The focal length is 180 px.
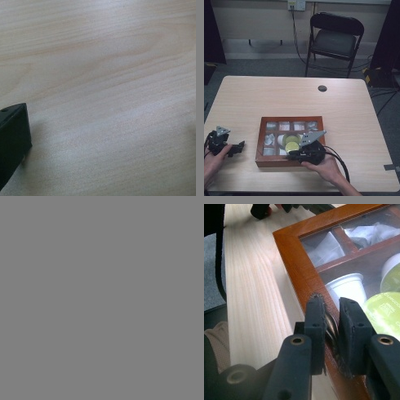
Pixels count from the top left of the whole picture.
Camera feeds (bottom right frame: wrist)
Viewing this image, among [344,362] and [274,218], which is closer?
[344,362]

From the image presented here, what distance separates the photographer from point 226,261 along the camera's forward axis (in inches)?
11.19

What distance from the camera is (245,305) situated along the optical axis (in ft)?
0.743

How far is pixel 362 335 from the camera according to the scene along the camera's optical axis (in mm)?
75

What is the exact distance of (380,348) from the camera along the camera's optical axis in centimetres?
6.4

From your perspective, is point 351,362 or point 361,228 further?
point 361,228

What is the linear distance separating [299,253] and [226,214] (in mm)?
284

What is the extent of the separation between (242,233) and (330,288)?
0.244 meters

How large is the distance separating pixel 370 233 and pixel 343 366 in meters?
0.138

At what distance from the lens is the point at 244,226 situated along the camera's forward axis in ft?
1.078

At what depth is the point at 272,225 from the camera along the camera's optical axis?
1.022 feet

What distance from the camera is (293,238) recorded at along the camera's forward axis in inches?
7.01

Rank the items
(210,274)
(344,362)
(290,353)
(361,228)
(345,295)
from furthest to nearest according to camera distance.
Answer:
1. (210,274)
2. (361,228)
3. (345,295)
4. (344,362)
5. (290,353)

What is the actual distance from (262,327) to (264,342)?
1.8 cm

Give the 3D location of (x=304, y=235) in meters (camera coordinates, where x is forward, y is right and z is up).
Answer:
(0.182, 0.003, 0.068)

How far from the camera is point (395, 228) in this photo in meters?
0.170

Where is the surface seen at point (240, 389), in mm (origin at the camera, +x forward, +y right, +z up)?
(54, -18, -26)
